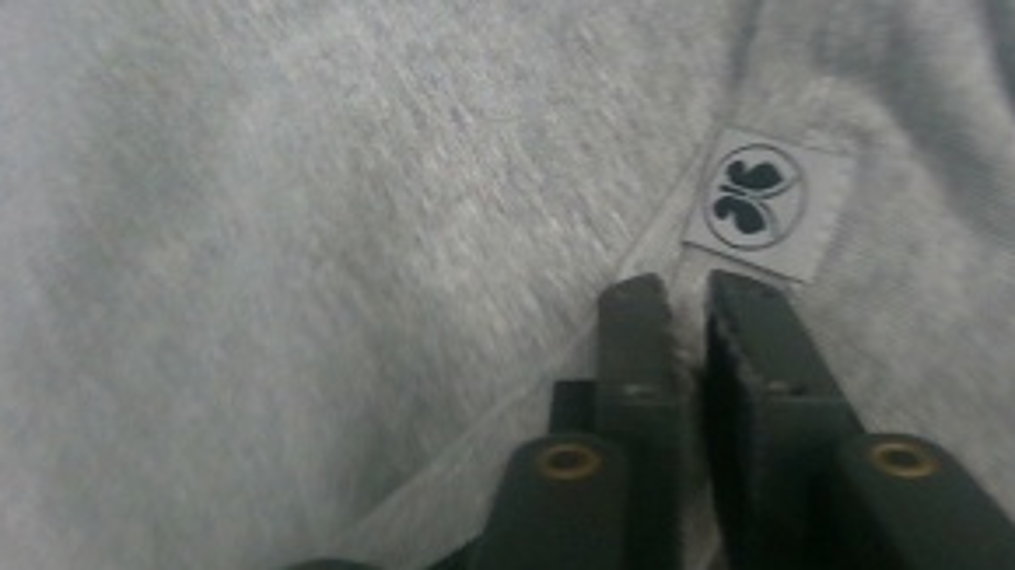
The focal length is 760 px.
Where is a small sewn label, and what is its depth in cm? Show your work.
Position in the image: (775, 183)
Endpoints: (706, 180), (835, 223)
Span in pixels = √((835 − 706)² + (223 − 180)²) = 136 px
Actual span ≈ 2.1 cm
Distance = focal length × actual span ÷ span in pixels = 760 × 2.1 ÷ 136 = 11.7 cm
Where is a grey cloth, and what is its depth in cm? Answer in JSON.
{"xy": [302, 117], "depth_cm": 13.7}
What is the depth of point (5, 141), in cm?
13.5
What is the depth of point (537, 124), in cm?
13.9
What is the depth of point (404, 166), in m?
0.134
